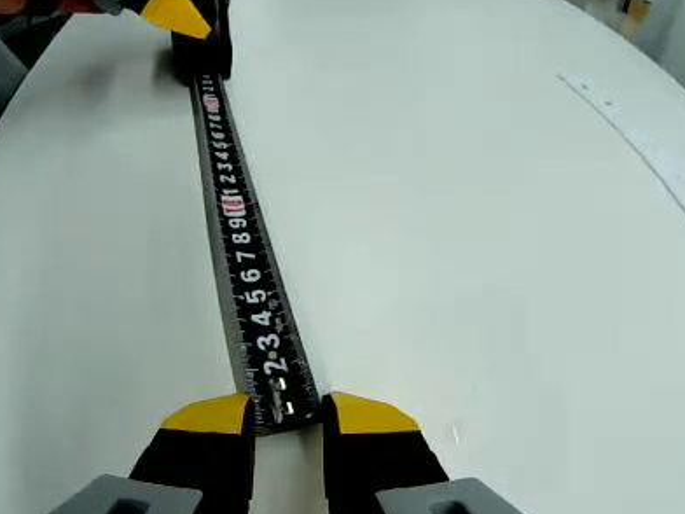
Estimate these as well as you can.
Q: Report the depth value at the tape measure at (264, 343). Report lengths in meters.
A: 0.131 meters
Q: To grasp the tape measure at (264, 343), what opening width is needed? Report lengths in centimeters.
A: 2.6 centimeters
